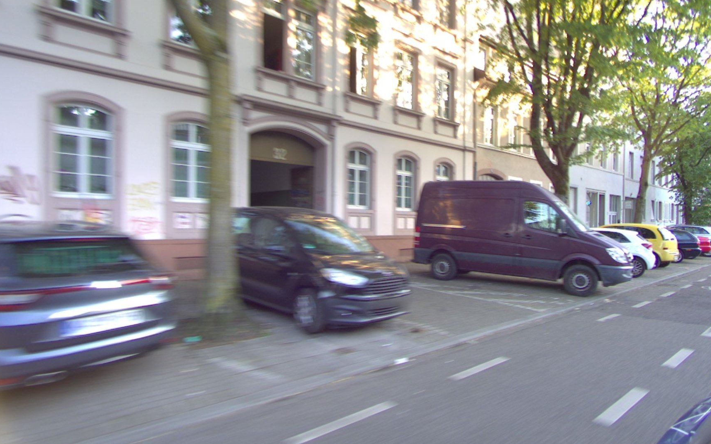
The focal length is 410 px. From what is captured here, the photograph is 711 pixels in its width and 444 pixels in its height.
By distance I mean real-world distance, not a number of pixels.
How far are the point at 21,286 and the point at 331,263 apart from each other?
10.5 feet

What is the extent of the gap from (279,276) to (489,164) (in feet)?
47.4

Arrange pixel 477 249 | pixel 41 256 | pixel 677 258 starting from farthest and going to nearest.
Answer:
pixel 677 258, pixel 477 249, pixel 41 256

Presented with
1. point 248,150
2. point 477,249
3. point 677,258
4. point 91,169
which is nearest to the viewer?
point 91,169

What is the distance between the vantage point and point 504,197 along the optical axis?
10166 millimetres

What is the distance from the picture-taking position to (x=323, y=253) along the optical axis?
563cm

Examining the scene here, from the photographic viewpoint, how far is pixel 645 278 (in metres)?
11.9

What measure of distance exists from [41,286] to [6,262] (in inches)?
12.6

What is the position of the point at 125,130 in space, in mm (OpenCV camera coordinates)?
(-5015, -1929, 8929)

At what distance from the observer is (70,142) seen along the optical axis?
882 centimetres

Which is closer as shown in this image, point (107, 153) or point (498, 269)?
point (107, 153)

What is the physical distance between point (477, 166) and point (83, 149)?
14.1 m

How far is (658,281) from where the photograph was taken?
11594 millimetres

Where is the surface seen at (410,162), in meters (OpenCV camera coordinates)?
(2.05, -2.16, 15.50)

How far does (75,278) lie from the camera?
3195 millimetres

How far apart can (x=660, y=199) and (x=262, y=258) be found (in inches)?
1583

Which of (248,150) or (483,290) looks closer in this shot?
(483,290)

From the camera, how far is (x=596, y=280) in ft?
29.6

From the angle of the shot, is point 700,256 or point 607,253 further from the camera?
point 700,256

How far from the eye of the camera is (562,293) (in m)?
9.17

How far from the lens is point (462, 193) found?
10.8 metres

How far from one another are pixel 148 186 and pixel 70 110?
2.19 m

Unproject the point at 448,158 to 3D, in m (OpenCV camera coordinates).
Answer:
(3.67, -2.41, 16.29)
